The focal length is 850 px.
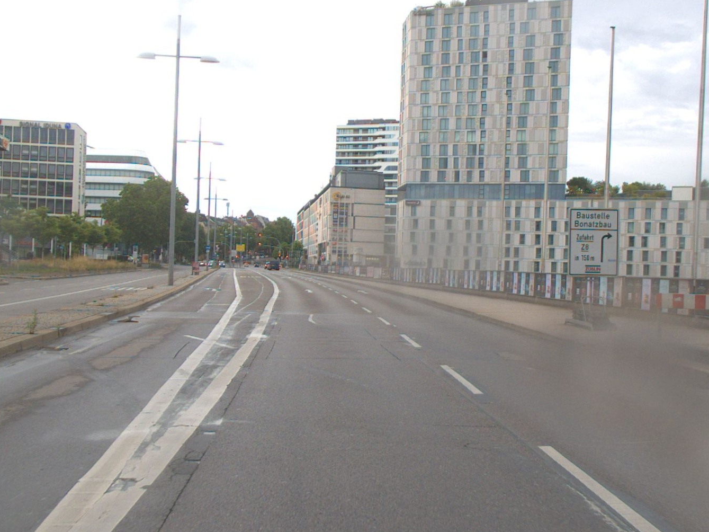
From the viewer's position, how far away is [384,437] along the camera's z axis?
25.4 feet

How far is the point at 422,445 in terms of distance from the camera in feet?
24.1

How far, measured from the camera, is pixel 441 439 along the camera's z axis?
7.66 metres

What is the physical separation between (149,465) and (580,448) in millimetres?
3547

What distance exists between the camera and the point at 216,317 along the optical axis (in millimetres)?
23275

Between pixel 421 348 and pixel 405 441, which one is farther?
pixel 421 348

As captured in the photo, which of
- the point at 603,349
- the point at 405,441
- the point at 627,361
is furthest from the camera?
the point at 603,349

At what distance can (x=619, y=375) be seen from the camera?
12.1 m

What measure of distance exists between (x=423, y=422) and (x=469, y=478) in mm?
2143

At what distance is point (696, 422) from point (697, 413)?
383 mm

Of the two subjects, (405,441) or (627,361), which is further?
(627,361)

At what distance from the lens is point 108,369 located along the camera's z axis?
12.1m

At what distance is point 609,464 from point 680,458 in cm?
66

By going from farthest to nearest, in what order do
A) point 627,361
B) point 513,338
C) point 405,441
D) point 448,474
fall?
point 513,338 → point 627,361 → point 405,441 → point 448,474

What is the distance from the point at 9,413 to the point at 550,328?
1389 cm

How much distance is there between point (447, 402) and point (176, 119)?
41.4m

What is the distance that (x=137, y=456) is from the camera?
6.71 metres

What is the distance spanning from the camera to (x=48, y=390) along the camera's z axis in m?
9.99

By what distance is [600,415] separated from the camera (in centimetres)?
890

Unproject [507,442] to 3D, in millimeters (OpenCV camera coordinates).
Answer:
(1343, 1476, 7490)

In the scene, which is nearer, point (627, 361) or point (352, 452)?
point (352, 452)

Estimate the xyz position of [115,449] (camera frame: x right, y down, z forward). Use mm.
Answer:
(-1977, 1439, 7044)

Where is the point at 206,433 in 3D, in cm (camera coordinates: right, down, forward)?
(-135, 145, 775)
